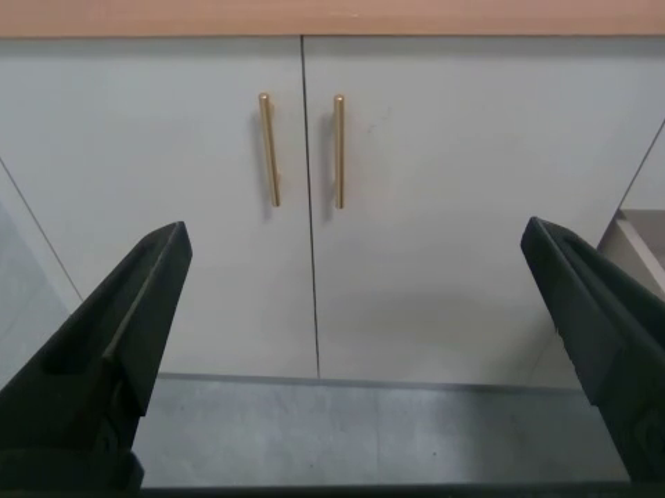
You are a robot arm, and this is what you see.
- What distance is the spot at pixel (319, 148) from the camera at?
- 532 mm
- What depth would a depth sensor at the camera report for the spot at pixel (208, 292)?
- 715 mm
- The spot at pixel (208, 292) and the spot at pixel (175, 457): distance?
- 392 mm
- How far back from the lens is the spot at pixel (175, 457)?
- 869 mm
- Farther one, the spot at pixel (218, 109) or the spot at pixel (196, 21)?
- the spot at pixel (218, 109)
- What's the camera depth reading for the spot at pixel (651, 98)?
- 483 mm
